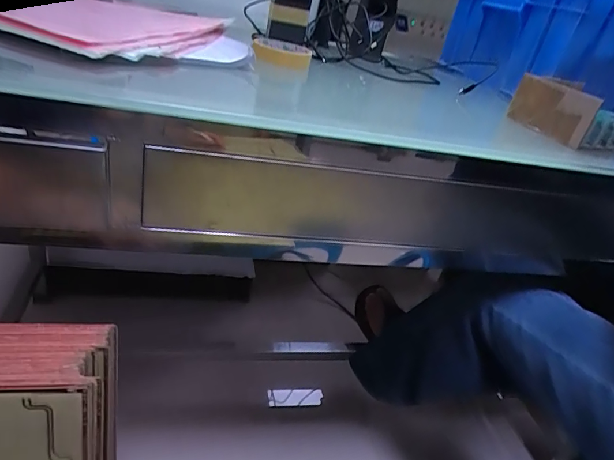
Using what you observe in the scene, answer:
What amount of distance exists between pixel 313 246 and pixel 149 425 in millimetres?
591

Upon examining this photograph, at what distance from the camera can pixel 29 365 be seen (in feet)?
1.38

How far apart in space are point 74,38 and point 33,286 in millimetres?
968

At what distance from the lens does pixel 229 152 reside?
39.4 centimetres

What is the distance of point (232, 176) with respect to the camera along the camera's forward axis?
0.44 meters

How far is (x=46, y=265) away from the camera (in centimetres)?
107.8

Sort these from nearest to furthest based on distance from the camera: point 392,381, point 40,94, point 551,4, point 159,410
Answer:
point 40,94 < point 551,4 < point 392,381 < point 159,410

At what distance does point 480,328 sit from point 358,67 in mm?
462

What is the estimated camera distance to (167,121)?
0.38 metres

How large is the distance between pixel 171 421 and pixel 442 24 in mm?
1077

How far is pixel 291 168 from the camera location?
16.82 inches

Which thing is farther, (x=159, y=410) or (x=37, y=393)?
(x=159, y=410)

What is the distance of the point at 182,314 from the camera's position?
1.28m

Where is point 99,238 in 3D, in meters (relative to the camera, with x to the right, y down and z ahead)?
(-0.215, 0.009, 0.436)

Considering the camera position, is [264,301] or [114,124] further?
[264,301]

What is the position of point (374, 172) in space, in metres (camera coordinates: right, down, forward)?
(0.069, -0.060, 0.450)

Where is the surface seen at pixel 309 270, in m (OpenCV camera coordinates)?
(0.006, 0.120, 1.267)

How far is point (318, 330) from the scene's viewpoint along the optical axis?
1395 millimetres

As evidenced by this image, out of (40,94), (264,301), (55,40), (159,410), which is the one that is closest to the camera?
(40,94)

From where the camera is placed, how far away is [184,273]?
1164 millimetres

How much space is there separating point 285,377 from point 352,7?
77.7cm

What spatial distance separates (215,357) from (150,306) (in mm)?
383

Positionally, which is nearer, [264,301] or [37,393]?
[37,393]
